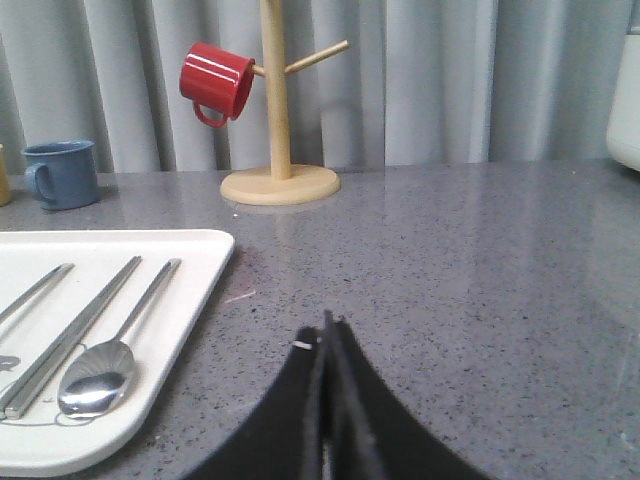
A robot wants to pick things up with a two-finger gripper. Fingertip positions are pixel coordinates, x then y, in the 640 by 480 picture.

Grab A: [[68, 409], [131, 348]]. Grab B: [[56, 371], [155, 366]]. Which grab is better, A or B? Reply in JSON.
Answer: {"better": "B", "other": "slips"}

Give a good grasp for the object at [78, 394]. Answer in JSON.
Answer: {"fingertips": [[54, 378], [148, 375]]}

